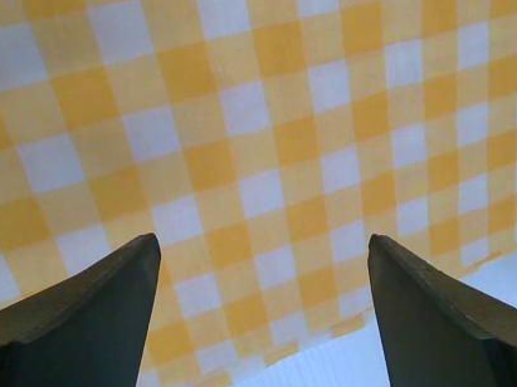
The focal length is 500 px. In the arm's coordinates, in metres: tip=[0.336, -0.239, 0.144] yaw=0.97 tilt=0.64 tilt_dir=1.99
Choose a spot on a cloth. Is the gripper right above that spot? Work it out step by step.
Cloth: pixel (262, 72)
Going straight down, the gripper lands at: (179, 146)
Gap right in the image: about 0.045 m
Gap up in the image: about 0.036 m
Image right, in the arm's axes = (cos(yaw), sin(yaw)) = (cos(0.97), sin(0.97)) = (0.565, 0.825)
Image up, in the arm's axes = (-sin(yaw), cos(yaw)) = (-0.825, 0.565)
Move = gap right * image right + gap up * image up = 0.045 * (0.565, 0.825) + 0.036 * (-0.825, 0.565) = (-0.004, 0.057) m
Target = tip + move = (0.336, -0.239) + (-0.004, 0.057) = (0.332, -0.182) m
Length of the move = sqrt((-0.004)^2 + 0.057^2) = 0.057 m
Lined up (within 0.02 m)? 0.057 >= 0.02, so no
